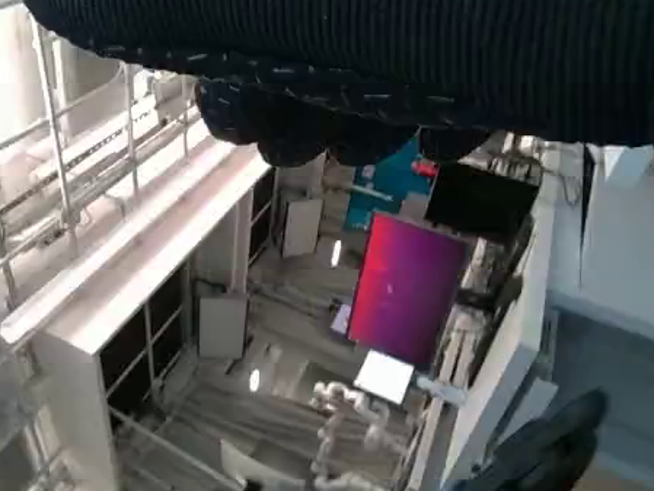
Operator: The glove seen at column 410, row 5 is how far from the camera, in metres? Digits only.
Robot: 0.060
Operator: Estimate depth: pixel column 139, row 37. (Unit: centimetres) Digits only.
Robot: 7.3
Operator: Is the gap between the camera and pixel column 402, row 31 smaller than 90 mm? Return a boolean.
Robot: True
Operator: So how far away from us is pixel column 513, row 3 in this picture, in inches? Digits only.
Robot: 2.2
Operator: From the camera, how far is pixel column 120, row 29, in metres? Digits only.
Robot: 0.073
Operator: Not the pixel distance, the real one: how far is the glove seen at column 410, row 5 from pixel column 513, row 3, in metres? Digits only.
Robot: 0.010
